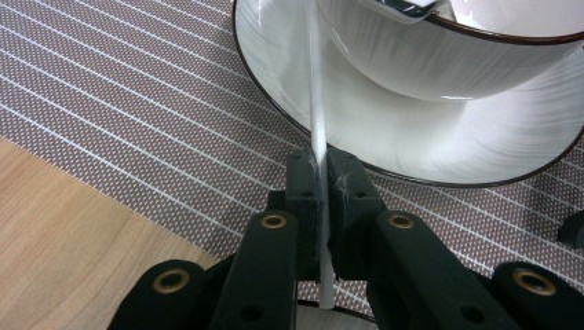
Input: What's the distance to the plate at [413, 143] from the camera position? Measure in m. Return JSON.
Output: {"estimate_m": 0.146}
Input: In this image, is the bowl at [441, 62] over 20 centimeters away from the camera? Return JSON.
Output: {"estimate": false}
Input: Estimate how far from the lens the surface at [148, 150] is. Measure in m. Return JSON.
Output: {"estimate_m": 0.143}
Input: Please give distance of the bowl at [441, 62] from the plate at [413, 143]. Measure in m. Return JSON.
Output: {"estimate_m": 0.052}
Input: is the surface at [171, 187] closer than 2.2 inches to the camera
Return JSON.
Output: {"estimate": false}
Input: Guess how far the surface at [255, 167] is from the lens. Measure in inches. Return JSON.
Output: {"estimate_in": 5.7}
